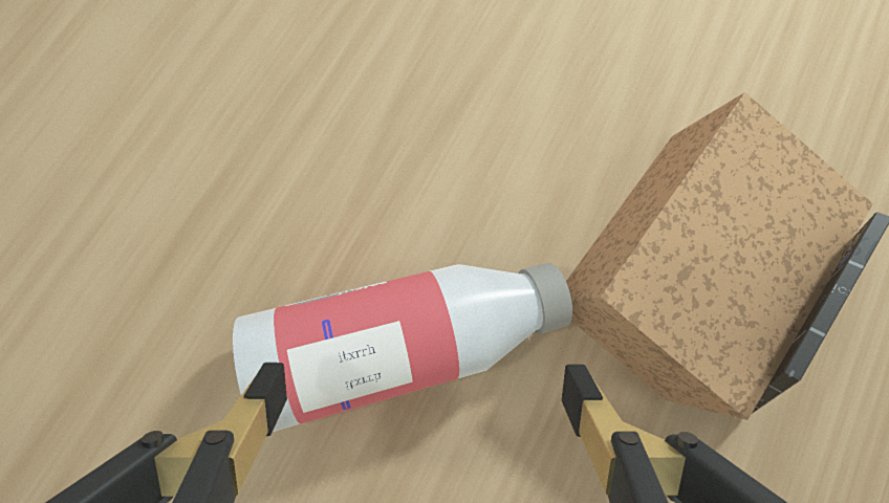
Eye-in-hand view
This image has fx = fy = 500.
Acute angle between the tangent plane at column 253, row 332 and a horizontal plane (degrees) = 41°
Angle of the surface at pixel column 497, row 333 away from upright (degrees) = 59°
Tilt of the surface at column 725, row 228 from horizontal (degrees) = 0°
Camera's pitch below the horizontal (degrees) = 77°
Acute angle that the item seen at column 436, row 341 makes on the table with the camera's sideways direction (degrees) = 14°
